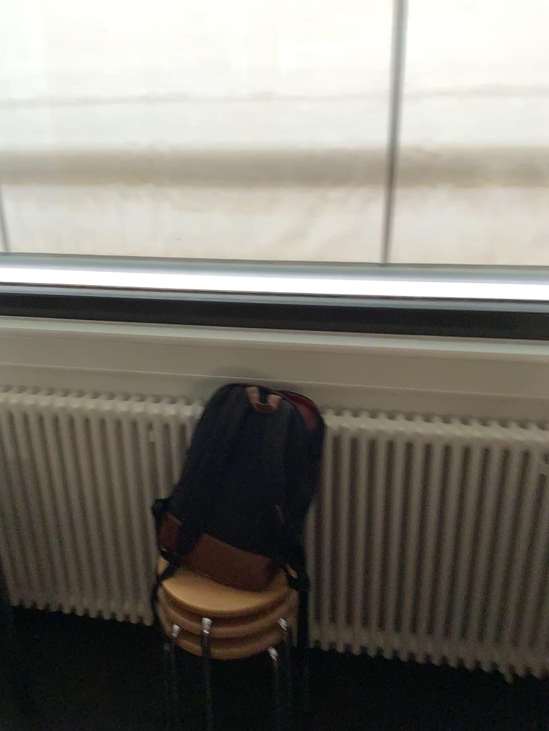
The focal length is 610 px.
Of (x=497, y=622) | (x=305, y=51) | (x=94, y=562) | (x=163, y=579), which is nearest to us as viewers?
(x=163, y=579)

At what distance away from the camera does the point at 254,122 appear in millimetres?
1657

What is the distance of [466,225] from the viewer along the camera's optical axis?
1.66 metres

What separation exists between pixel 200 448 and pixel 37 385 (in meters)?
0.67

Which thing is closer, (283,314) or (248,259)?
(283,314)

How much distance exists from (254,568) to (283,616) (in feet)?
0.77

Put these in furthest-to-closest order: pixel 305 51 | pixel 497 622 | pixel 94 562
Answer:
pixel 94 562 > pixel 497 622 > pixel 305 51

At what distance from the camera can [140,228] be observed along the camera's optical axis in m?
1.83

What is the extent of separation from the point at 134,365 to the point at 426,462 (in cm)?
83

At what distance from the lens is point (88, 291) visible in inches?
67.9

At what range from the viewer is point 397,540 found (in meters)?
1.69

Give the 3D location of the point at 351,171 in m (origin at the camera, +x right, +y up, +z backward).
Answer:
(0.21, 0.50, -1.65)

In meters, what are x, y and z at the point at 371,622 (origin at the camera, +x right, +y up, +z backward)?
(0.29, -0.77, -1.78)

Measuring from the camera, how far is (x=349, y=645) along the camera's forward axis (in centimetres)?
183

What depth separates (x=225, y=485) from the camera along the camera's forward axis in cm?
140

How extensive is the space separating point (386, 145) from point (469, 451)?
81cm

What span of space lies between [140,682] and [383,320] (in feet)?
4.20

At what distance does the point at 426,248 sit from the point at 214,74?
74 cm

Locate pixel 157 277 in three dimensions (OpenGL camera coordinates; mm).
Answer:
(-333, 231, -1754)

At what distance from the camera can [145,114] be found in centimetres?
172

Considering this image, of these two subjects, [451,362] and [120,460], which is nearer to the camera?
[451,362]

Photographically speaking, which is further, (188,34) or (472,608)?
(472,608)

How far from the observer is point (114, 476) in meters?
1.74
